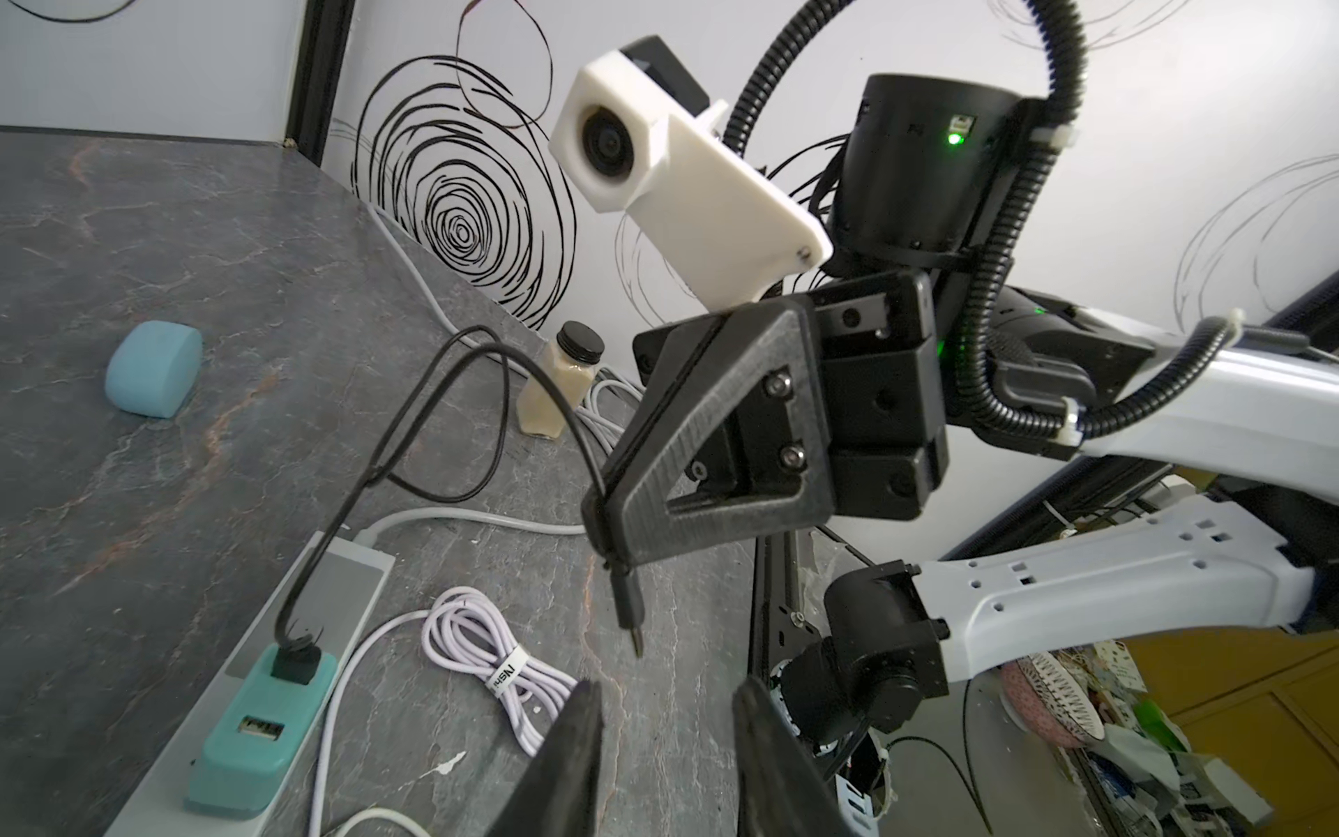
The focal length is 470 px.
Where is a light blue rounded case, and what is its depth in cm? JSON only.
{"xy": [155, 370], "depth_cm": 26.2}
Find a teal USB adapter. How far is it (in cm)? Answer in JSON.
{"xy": [256, 725], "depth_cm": 16.4}
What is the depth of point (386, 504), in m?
0.33
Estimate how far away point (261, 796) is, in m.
0.16
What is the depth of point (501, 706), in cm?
28.2
